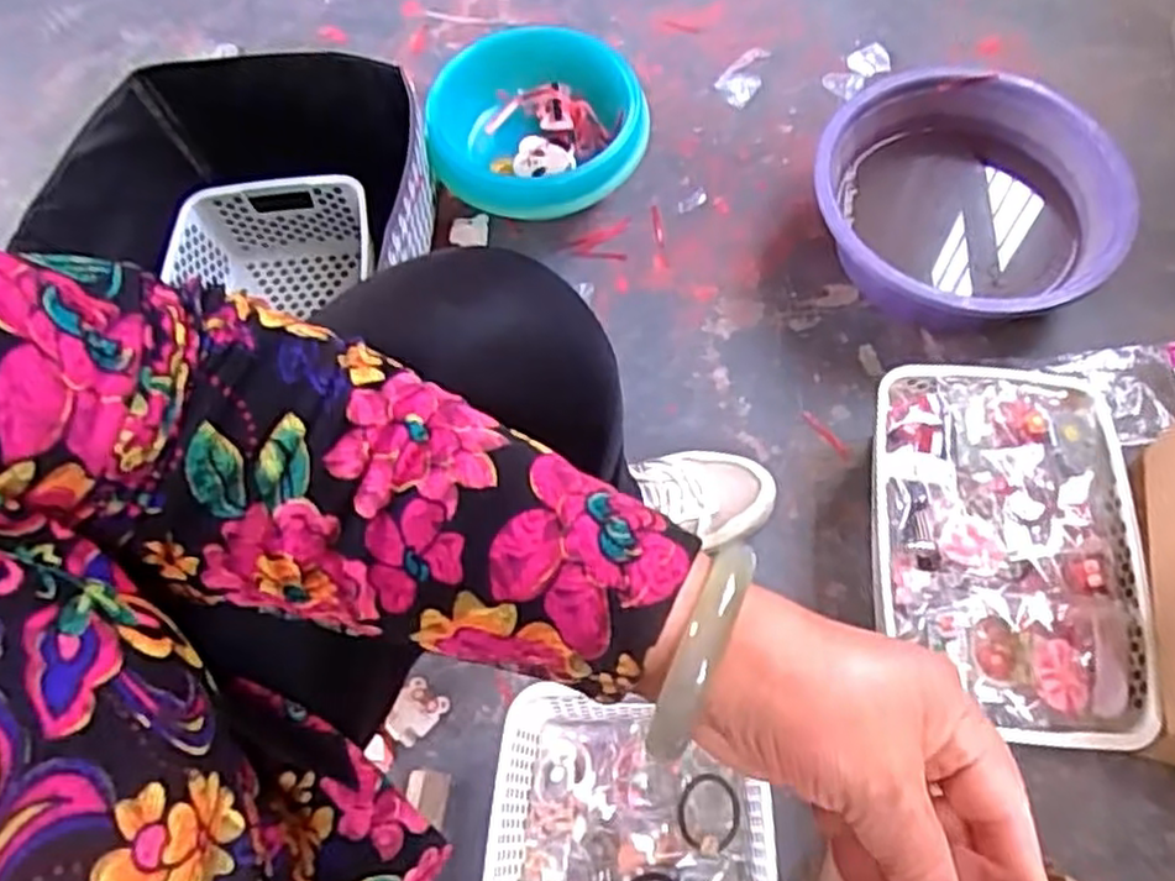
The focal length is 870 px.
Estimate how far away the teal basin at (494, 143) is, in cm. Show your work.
Endpoints: (425, 122), (651, 122)
Real size ≈ 25.0 cm
Apparent size = 651 - 425 = 226 px
Depth = focal length * real size / apparent size = 870 * 25.0 / 226 = 96.2 cm
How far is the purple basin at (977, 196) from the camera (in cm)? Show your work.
Endpoints: (815, 196), (1139, 196)
Real size ≈ 32.6 cm
Apparent size = 1139 - 815 = 324 px
Depth = focal length * real size / apparent size = 870 * 32.6 / 324 = 87.5 cm
